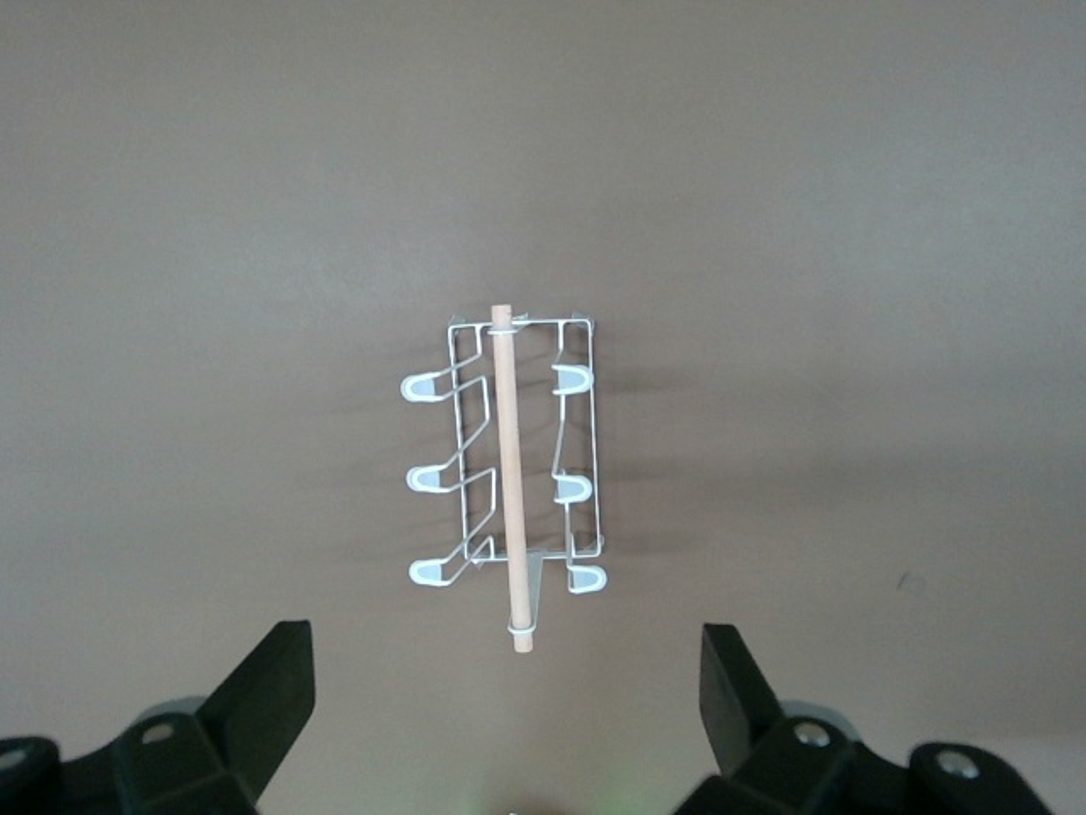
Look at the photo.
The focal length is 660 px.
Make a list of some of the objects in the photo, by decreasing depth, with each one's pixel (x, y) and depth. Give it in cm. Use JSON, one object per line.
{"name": "white wire rack", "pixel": [572, 364], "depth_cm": 62.2}
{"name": "wooden dowel", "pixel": [503, 338], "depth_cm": 44.3}

